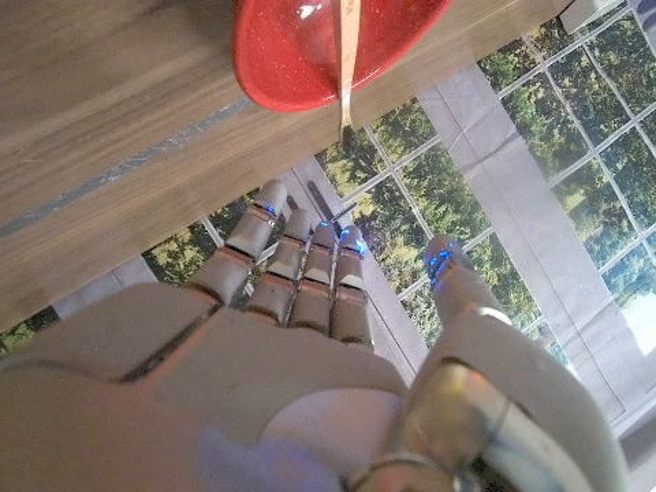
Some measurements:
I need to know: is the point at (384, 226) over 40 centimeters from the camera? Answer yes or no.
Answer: Yes.
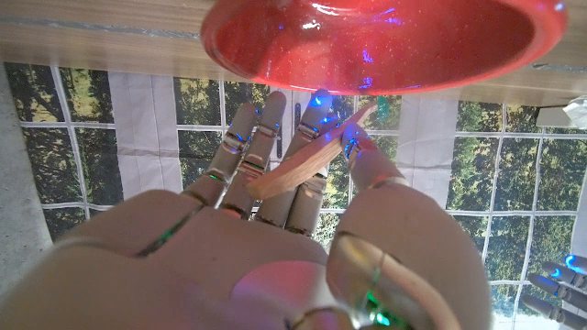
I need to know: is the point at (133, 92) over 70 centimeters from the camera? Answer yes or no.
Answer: No.
